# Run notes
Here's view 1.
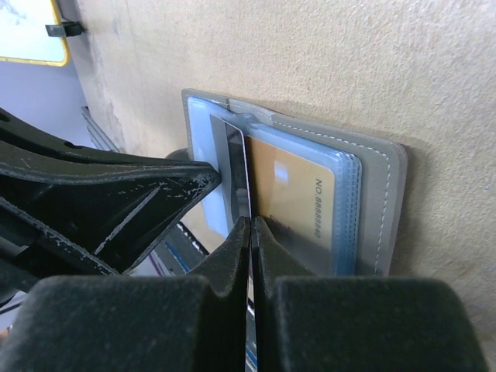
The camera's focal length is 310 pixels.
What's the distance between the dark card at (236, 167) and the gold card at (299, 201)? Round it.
5 cm
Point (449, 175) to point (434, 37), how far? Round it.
4 cm
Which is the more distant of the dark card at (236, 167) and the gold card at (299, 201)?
the dark card
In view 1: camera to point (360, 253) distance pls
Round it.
11 cm
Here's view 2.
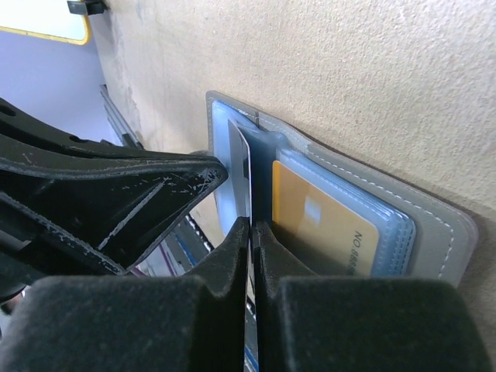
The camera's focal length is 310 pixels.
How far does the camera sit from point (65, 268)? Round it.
15 cm
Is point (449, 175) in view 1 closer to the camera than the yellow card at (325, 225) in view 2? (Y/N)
Y
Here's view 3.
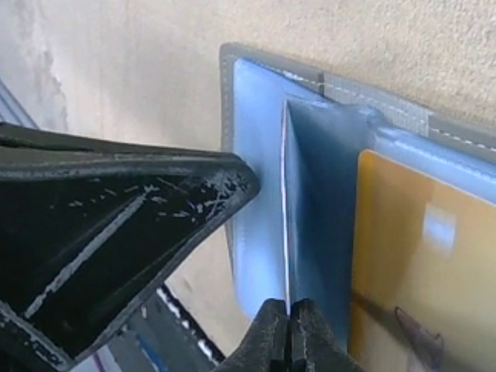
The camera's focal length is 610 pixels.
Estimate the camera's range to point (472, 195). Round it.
12 cm
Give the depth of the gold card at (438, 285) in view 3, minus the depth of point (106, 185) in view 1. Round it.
-3 cm
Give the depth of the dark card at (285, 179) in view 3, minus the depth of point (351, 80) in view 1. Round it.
8 cm
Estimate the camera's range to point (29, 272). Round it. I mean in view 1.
14 cm
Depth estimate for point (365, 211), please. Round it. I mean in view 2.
9 cm
